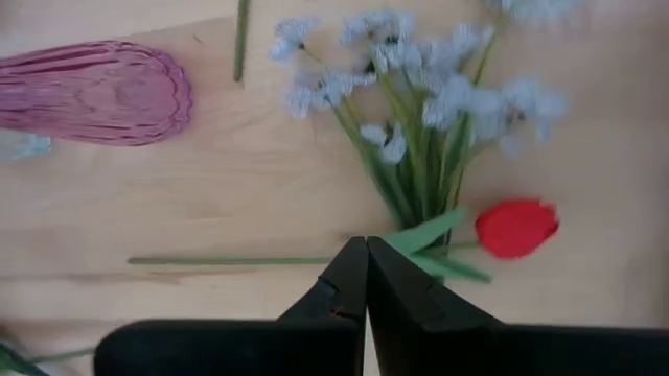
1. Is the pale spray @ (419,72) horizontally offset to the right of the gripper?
Yes.
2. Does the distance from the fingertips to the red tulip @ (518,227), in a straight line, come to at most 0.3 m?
Yes.
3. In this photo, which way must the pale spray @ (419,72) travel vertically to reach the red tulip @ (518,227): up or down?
Down.
